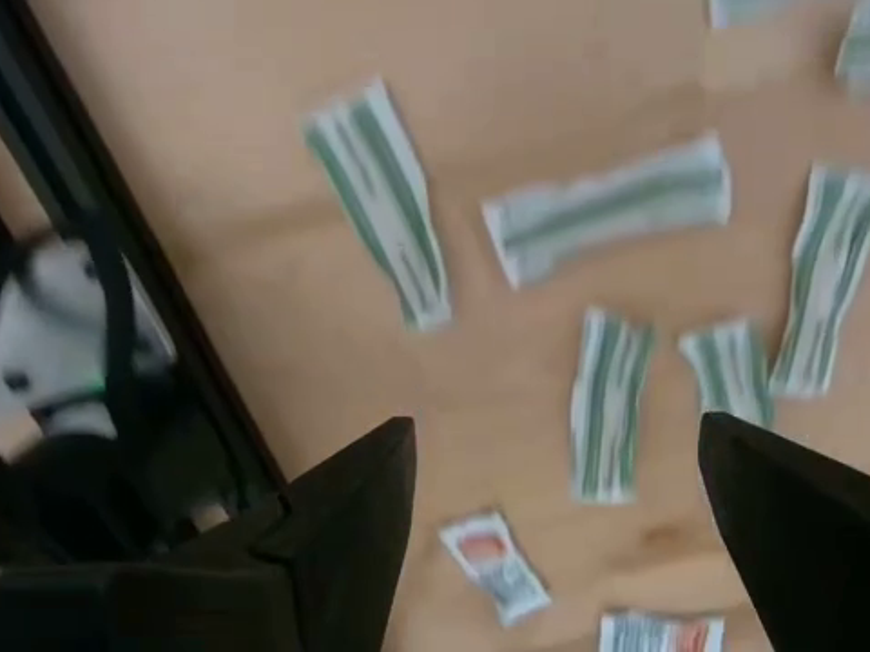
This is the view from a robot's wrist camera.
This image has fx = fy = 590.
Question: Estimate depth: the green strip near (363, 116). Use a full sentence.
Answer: The green strip near (363, 116) appears at a camera distance of 205 millimetres.

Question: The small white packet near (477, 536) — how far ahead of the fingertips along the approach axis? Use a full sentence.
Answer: The forward offset of the small white packet near (477, 536) from the gripper's fingertips along the gripper's pointing direction is 129 millimetres.

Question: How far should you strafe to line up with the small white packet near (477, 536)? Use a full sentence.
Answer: For the fingers to line up with the small white packet near (477, 536), the hand should shift 21 millimetres left.

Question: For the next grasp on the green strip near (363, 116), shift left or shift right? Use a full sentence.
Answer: The green strip near (363, 116) is positioned to the gripper's left.

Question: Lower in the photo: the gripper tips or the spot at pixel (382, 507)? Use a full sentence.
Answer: In the photo, the spot at pixel (382, 507) appears lower than the gripper tips.

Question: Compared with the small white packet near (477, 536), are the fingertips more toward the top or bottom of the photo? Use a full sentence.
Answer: The fingertips are closer to the top edge than the small white packet near (477, 536).

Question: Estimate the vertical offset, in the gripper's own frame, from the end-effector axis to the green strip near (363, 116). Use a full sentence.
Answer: The up/down move of the end effector in its own frame that lines it up with the green strip near (363, 116) is 56 millimetres up.

